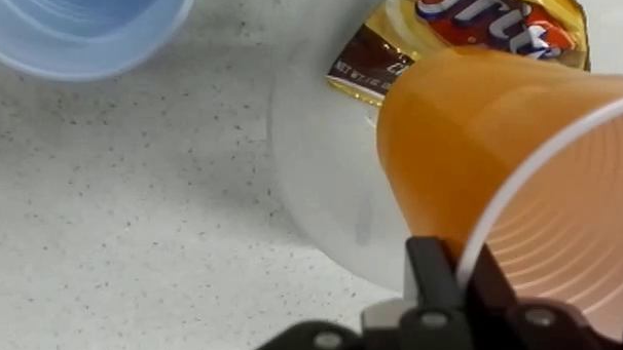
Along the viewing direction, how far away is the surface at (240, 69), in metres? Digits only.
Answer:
0.410
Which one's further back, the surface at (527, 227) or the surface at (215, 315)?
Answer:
surface at (215, 315)
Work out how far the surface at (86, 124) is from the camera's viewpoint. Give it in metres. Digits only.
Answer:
0.419
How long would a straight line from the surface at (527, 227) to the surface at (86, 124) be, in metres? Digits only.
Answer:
0.268
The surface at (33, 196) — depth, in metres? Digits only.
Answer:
0.435
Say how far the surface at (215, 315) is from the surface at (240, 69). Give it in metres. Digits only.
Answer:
0.166
